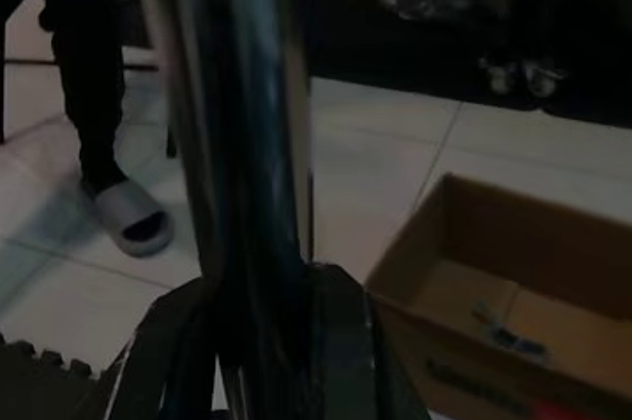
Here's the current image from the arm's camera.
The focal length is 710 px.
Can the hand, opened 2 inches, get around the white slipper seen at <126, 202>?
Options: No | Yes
No

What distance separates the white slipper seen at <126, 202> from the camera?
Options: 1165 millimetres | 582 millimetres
1165 millimetres

